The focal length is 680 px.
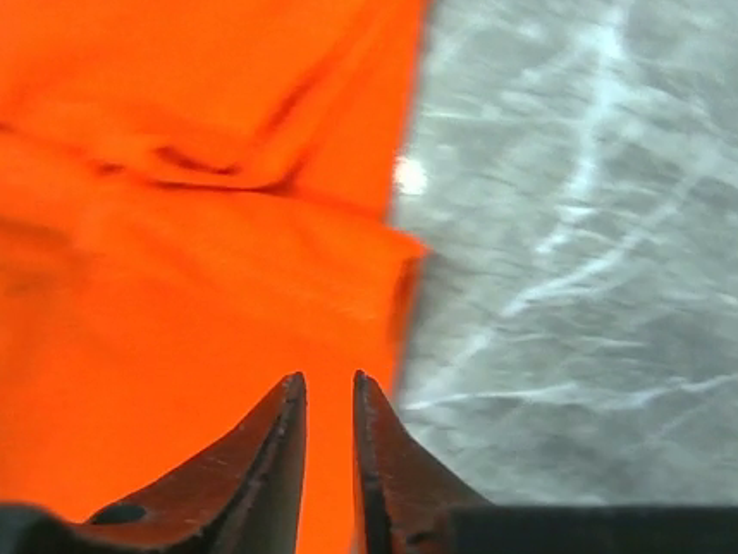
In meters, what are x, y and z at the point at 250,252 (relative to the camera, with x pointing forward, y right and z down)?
(0.202, -0.036, -0.007)

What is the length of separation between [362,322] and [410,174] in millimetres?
55

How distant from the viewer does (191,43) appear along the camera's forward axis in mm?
223

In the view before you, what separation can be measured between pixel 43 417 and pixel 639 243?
21.4cm

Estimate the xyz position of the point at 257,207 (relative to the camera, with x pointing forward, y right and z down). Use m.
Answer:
(0.209, -0.035, -0.021)

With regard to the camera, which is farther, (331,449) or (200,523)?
(331,449)

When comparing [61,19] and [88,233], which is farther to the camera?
[61,19]

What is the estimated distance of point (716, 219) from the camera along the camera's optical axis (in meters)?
0.211

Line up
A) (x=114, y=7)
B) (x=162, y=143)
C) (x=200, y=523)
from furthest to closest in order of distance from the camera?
(x=114, y=7)
(x=162, y=143)
(x=200, y=523)

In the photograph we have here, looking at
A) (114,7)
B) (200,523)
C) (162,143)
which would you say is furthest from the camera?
(114,7)

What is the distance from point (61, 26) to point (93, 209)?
72mm

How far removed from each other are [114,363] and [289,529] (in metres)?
0.143

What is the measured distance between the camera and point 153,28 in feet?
0.737

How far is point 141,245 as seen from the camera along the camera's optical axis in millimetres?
203

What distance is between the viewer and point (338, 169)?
22.2 cm

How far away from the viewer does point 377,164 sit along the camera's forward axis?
0.222 meters

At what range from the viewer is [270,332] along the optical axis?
8.84 inches

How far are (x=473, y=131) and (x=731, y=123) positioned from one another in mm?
78

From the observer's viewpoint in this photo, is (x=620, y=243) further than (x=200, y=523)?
Yes

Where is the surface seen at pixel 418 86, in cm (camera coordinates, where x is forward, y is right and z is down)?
(22.5, 1.6, -6.2)

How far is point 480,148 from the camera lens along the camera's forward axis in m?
0.222

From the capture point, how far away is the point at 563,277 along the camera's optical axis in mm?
219

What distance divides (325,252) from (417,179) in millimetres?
43
